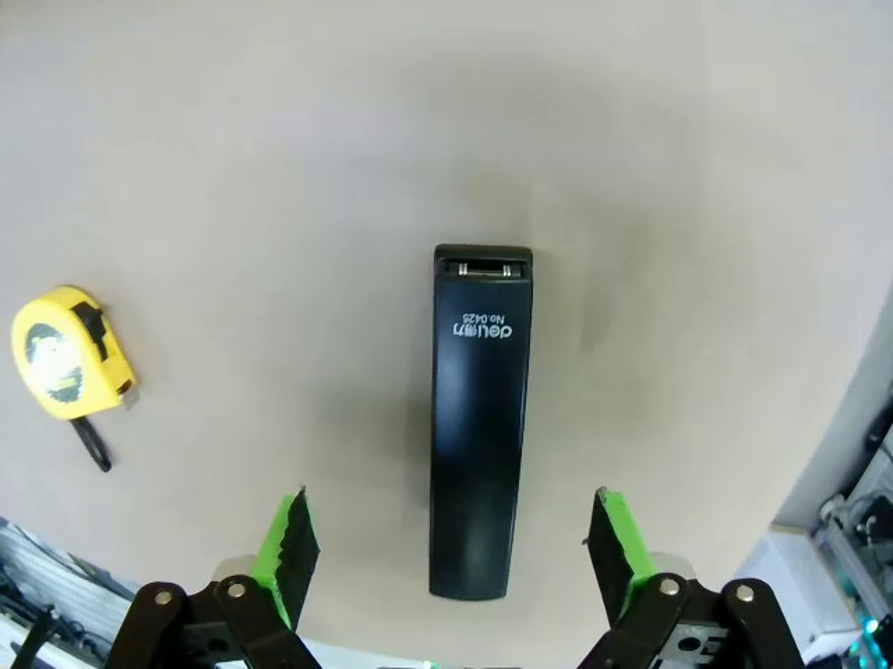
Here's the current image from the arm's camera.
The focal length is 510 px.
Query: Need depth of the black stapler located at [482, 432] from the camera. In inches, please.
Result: Estimated at 5.8 inches.
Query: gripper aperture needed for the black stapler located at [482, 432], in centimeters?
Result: Best guess: 2.7 centimeters.
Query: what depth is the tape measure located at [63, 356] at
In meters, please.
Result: Close to 0.171 meters.
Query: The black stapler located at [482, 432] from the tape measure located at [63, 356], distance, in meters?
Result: I get 0.176 meters.
